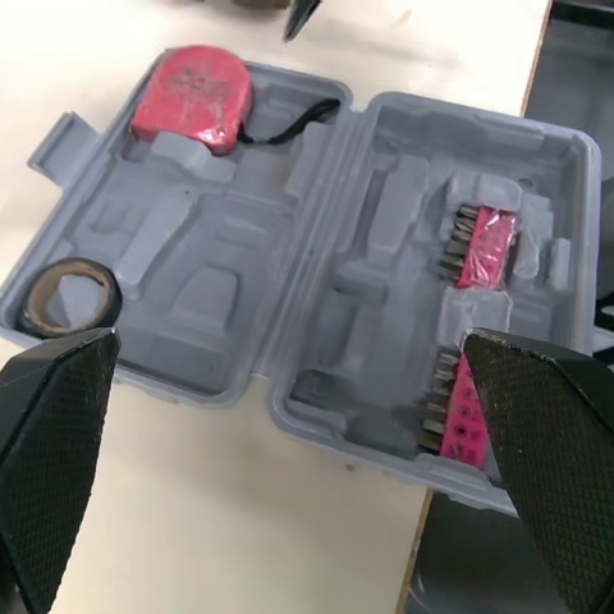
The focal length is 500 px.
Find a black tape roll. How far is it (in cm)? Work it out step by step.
Location: (36, 322)
Edge pixels: (22, 306), (118, 286)
Apparent size = √((118 - 22)² + (306 - 286)²) = 98 px
Actual size ≈ 4.5 cm
Distance = focal length × actual size / apparent size = 500 × 4.5 / 98 = 23.0 cm
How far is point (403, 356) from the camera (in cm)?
21.9
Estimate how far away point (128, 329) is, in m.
0.23
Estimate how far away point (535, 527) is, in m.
0.08
